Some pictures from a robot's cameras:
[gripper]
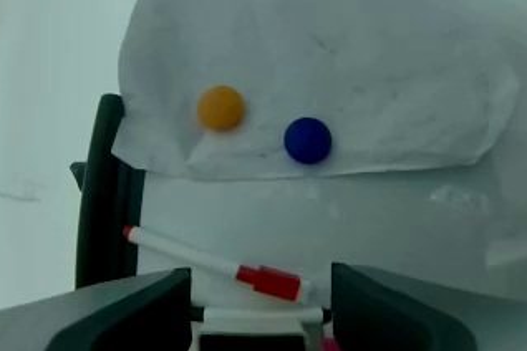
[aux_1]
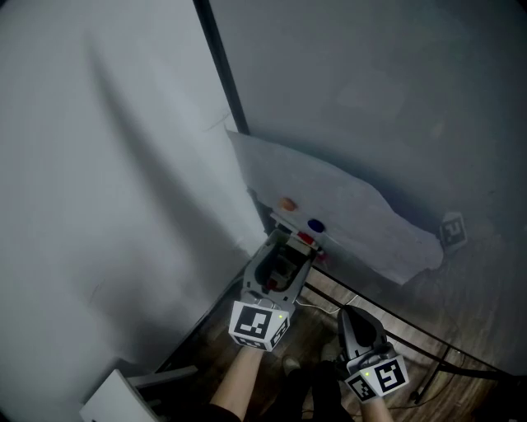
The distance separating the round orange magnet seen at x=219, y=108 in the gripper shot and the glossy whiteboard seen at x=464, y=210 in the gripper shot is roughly 184 mm.
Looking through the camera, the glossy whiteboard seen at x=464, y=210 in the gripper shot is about 143 mm away.
